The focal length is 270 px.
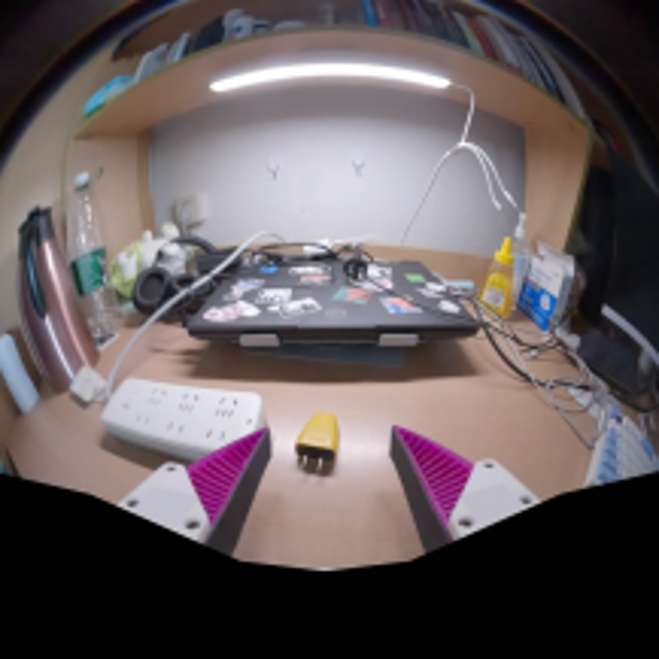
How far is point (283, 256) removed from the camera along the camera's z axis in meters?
0.484

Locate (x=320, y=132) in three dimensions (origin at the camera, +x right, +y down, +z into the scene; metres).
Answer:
(-0.021, -0.506, 0.541)

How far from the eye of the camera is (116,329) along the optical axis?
37.5 cm

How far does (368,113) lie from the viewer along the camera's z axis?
1.658 feet

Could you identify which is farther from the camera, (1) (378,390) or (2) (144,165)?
(2) (144,165)

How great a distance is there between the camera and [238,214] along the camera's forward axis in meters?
0.662

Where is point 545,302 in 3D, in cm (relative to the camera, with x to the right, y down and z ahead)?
(42.5, -5.4, 38.8)

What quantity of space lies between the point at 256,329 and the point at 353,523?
0.710 ft

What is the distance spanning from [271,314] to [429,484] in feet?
0.837

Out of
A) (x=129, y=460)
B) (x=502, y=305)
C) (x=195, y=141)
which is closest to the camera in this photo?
(x=129, y=460)

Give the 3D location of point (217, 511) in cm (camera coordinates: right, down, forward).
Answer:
(-4.0, 6.6, 7.2)

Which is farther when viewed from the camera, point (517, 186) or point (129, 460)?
point (517, 186)

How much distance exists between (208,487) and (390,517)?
0.146 meters

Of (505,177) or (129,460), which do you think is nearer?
(129,460)

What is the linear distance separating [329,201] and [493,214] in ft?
1.587

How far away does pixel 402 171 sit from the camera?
58.8 centimetres

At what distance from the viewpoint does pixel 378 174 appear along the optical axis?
0.598 m

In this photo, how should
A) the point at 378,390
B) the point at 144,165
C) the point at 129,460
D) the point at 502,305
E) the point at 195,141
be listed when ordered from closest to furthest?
the point at 129,460
the point at 378,390
the point at 502,305
the point at 144,165
the point at 195,141

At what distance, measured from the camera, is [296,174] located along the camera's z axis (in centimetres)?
60.6

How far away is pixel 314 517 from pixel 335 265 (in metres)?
0.393

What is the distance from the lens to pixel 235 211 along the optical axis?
657mm

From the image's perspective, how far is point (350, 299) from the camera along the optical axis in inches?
13.43

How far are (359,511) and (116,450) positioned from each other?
247mm
